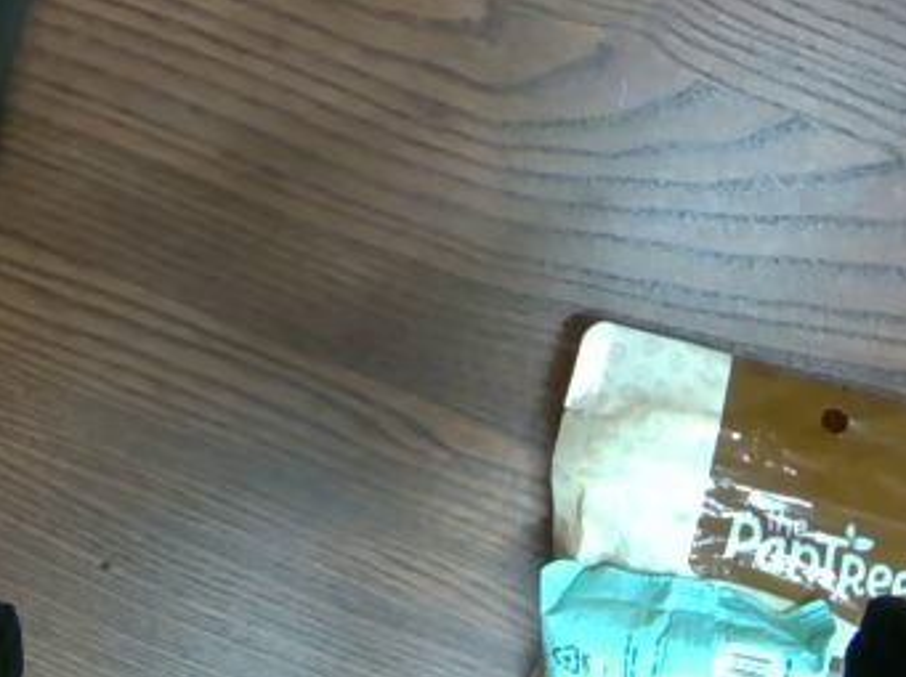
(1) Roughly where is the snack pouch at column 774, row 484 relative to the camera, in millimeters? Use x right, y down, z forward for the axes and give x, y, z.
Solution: (100, 43, 243)
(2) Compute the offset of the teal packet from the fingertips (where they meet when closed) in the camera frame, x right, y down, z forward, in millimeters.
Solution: (74, 59, 141)
